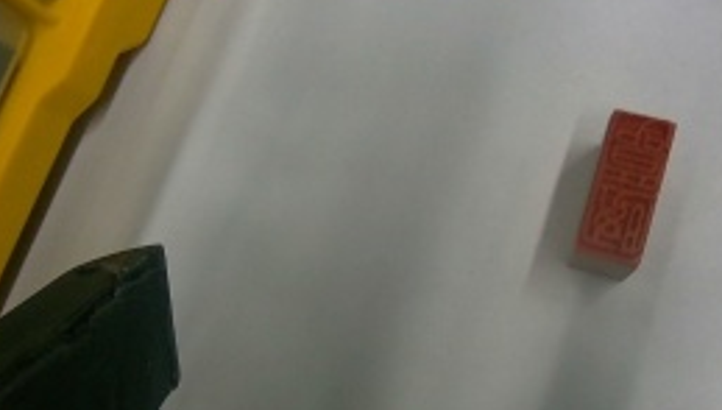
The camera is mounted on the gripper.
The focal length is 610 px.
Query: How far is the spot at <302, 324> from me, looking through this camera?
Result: ~16.8 cm
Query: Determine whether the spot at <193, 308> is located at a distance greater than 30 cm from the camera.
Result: no
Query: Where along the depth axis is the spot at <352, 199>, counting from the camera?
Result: ~17.4 cm
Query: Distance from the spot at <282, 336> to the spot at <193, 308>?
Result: ~2.9 cm
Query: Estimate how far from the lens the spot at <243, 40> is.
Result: ~19.8 cm
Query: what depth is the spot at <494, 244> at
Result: ~16.0 cm
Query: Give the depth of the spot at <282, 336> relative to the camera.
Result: ~16.9 cm
